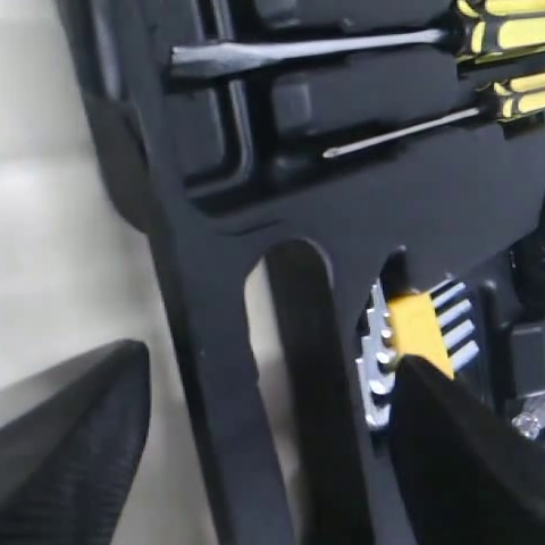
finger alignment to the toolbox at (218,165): left: 1.1 cm and up: 4.7 cm
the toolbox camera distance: 12.9 cm
